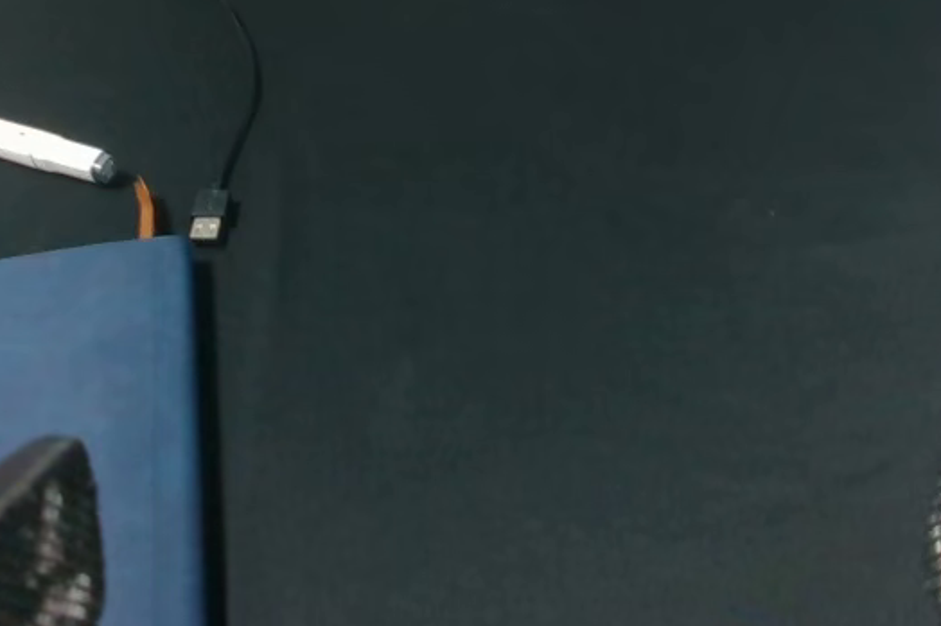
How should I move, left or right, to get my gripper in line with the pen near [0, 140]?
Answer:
left
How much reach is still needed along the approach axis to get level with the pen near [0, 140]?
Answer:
377 millimetres
